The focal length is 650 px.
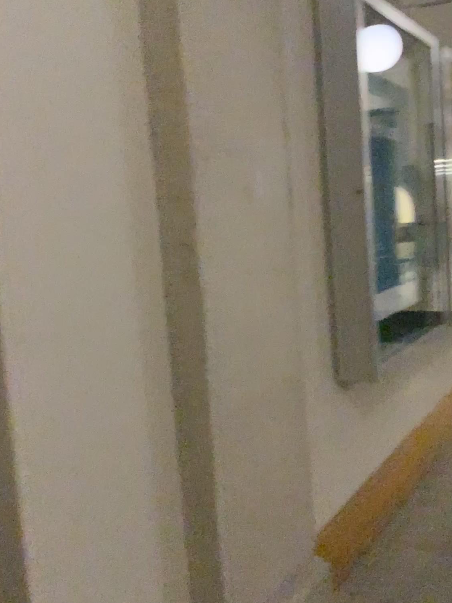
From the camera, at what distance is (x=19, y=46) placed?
1.25 m

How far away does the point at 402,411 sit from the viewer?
3.59m

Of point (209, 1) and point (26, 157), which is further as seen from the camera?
point (209, 1)

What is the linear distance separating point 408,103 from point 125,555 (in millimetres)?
2637

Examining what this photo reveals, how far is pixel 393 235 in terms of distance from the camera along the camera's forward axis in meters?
3.17

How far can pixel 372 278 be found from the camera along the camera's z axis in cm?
300

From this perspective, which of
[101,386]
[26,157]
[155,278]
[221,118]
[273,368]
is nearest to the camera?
[26,157]

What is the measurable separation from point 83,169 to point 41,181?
132mm

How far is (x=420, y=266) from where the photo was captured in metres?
3.43

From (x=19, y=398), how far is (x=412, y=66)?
2.79 m

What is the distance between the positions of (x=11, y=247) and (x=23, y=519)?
527 millimetres

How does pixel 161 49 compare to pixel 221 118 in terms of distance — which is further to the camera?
pixel 221 118

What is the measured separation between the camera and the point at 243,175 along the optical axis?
70.9 inches

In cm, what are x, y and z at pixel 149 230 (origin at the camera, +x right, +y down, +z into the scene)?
(-19, -18, 159)

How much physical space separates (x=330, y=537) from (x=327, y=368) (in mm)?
661

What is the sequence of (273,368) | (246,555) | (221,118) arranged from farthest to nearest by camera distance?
(273,368), (246,555), (221,118)

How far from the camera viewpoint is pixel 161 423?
5.39 ft

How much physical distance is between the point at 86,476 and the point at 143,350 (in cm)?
33

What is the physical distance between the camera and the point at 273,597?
1921 millimetres

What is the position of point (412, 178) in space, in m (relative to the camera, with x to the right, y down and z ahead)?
(0.96, -0.64, 3.32)

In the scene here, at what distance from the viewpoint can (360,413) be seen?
2980 millimetres

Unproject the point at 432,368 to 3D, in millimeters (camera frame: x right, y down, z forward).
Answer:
(1350, 437, 4228)

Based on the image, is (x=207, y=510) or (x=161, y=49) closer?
(x=161, y=49)
